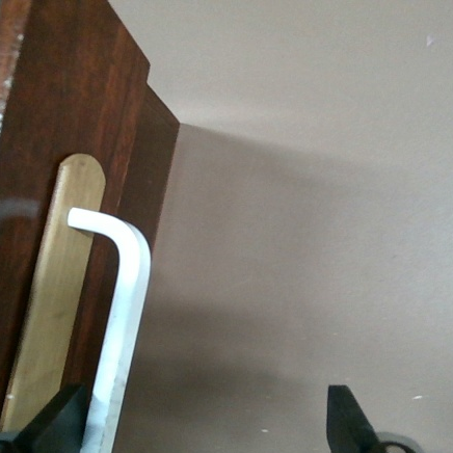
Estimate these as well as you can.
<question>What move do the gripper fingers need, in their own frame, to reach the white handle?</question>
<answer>left 2.6 centimeters; up 5.1 centimeters; back 2.0 centimeters</answer>
